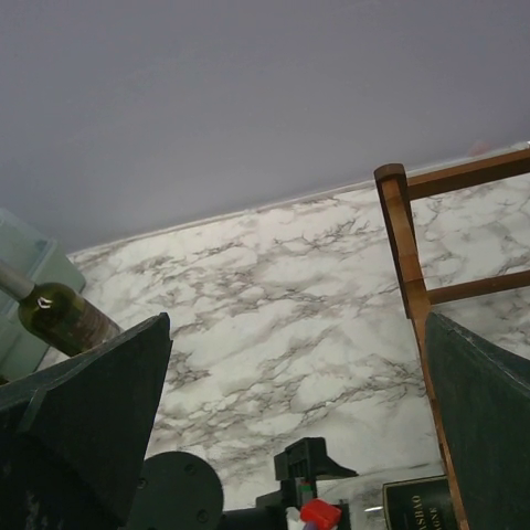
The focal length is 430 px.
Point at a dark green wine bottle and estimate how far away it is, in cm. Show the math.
Location: (55, 314)
Edges: (23, 324), (54, 282)
Span in the image = sqrt((54 - 23)^2 + (324 - 282)^2) = 52 px
Real span ≈ 6.4 cm
Depth = focal length * real span / span in the image = 430 * 6.4 / 52 = 52.9 cm
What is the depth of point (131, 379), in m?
0.118
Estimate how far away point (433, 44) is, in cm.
62.5
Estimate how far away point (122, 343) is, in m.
0.114
